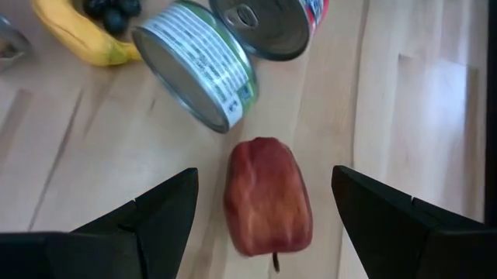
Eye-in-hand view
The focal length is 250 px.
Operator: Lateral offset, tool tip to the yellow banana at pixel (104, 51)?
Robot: Left 11.5 cm.
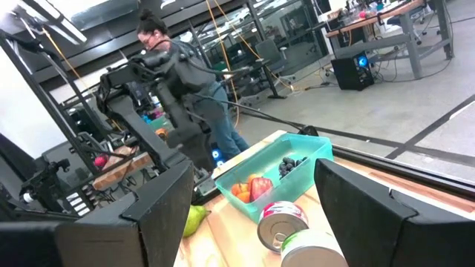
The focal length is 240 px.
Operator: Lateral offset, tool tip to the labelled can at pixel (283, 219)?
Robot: Right 6.3 cm.
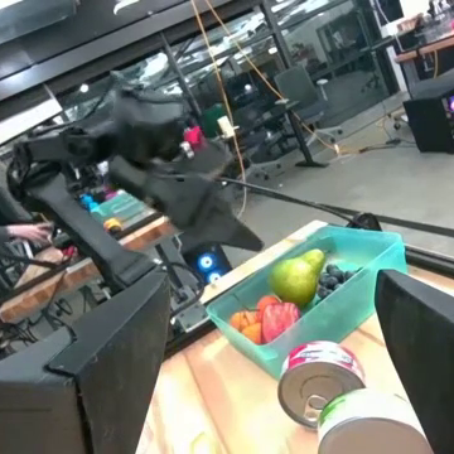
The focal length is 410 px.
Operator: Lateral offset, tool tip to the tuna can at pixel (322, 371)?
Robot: Right 6.3 cm.
